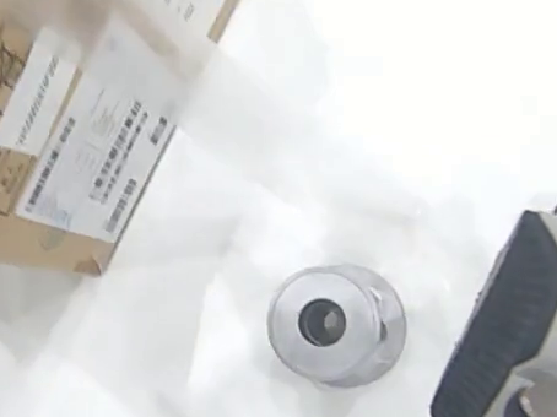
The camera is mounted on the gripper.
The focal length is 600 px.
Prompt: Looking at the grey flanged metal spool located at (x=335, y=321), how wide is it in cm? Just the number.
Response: 4.9

